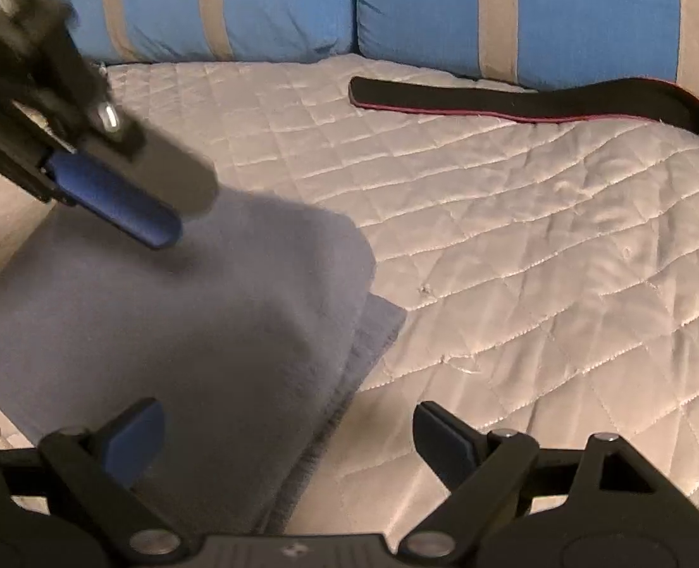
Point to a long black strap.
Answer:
(548,104)

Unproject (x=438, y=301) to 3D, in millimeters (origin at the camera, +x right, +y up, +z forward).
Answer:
(54, -10, 284)

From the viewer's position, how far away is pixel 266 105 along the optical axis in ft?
1.589

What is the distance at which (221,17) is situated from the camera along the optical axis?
56.2 centimetres

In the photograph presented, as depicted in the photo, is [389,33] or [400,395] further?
[389,33]

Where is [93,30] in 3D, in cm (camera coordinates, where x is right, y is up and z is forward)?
(-42.0, 44.1, 63.2)

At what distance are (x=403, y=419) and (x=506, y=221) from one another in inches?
6.80

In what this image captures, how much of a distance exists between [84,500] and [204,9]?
67.8 centimetres

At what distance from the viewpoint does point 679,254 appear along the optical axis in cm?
27.7

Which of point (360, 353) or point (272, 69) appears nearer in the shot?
point (360, 353)

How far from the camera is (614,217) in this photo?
12.17 inches

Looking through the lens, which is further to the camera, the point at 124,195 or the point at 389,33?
the point at 389,33

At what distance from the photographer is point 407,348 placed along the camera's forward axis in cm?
26.2

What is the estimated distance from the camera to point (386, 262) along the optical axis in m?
0.313

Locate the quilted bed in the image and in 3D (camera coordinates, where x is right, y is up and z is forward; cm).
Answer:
(548,309), at (12.0, -1.5, 26.5)

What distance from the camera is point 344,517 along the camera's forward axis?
20.0cm

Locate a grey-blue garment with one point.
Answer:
[168, 347]

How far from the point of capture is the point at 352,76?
20.02 inches

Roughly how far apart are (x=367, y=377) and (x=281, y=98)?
365 millimetres

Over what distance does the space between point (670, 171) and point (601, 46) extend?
0.155 metres
